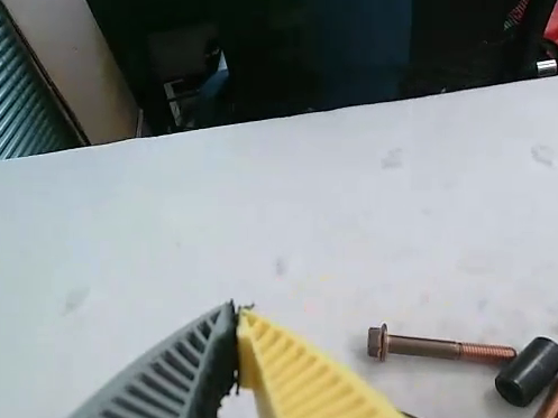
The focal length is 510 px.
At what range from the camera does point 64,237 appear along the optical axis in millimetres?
396

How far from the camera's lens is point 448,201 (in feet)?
1.047

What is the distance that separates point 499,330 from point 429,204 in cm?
9.4

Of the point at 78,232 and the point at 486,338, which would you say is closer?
the point at 486,338

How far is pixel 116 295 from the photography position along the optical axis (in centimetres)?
33.5

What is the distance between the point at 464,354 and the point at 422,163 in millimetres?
150

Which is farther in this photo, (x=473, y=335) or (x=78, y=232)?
(x=78, y=232)

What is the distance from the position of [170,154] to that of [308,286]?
0.690 ft

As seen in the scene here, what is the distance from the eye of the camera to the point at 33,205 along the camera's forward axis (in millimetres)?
437

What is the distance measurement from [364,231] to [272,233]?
6.1 centimetres

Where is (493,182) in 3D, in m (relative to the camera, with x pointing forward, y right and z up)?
(0.324, 0.136, 0.017)

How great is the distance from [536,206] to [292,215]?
0.149 m

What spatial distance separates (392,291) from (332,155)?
138 millimetres

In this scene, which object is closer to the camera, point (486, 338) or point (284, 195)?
point (486, 338)

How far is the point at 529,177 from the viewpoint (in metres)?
0.320

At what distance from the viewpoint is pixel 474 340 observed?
0.250 meters

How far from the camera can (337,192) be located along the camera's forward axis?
351mm

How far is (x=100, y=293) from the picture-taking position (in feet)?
1.117

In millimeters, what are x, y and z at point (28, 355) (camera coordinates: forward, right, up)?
(315, -156, -92)

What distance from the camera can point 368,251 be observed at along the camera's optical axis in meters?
0.303

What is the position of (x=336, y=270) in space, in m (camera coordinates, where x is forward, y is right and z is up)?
(0.299, 0.034, -0.037)
